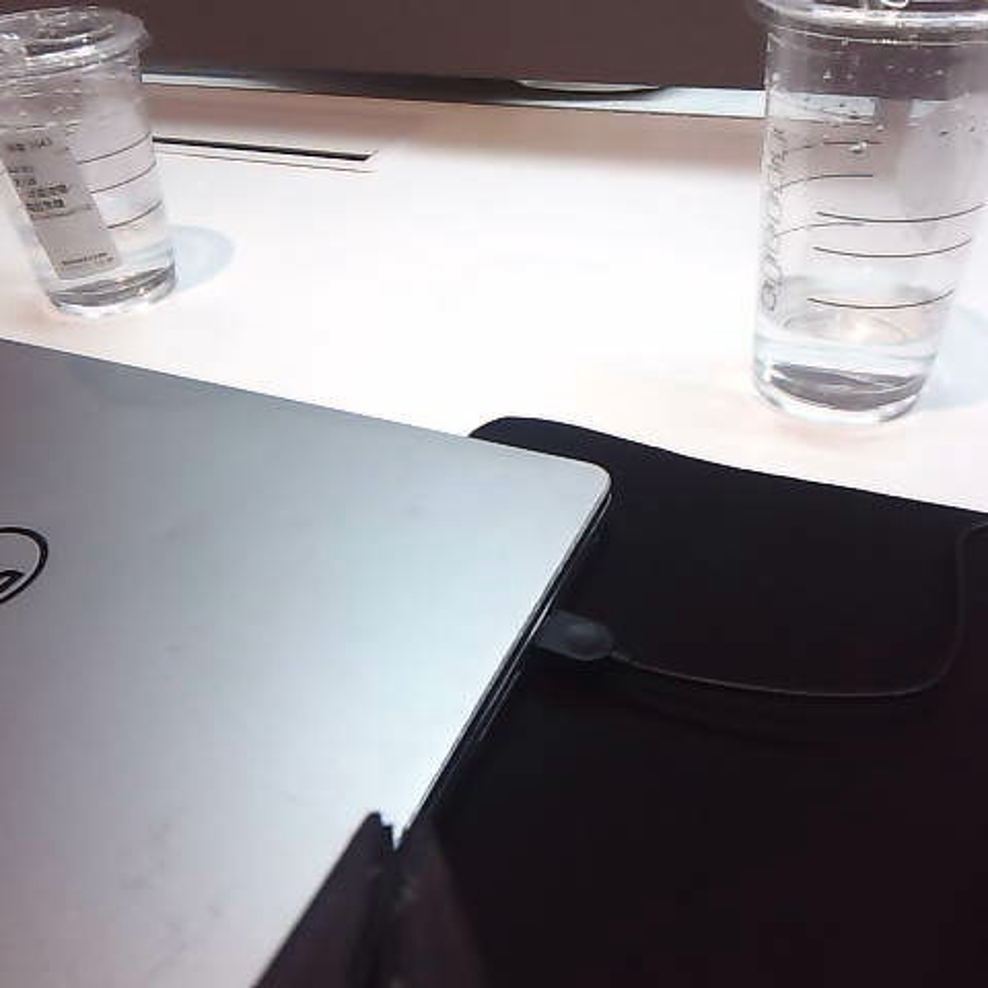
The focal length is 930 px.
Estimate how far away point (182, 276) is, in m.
0.500
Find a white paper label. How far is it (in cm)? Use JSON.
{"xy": [40, 165], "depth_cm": 41.1}
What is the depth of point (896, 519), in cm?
30.4
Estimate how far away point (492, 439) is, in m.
0.351
